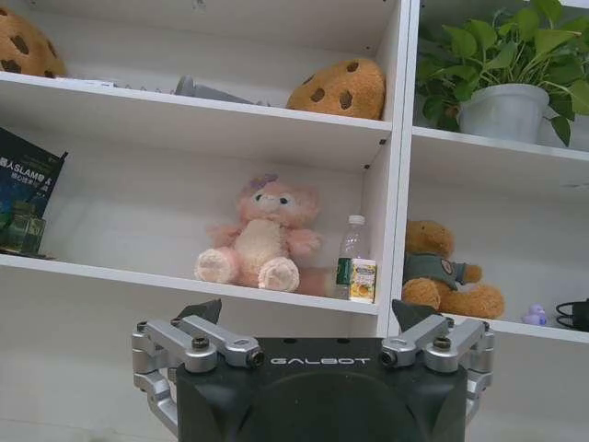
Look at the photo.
Measured from the camera, the spot at pixel (132,190) is 89.3 cm away.
Measured from the camera, the spot at pixel (98,156) is 90.9 cm away.
Measured from the camera, the spot at pixel (391,185) is 66.8 cm away.
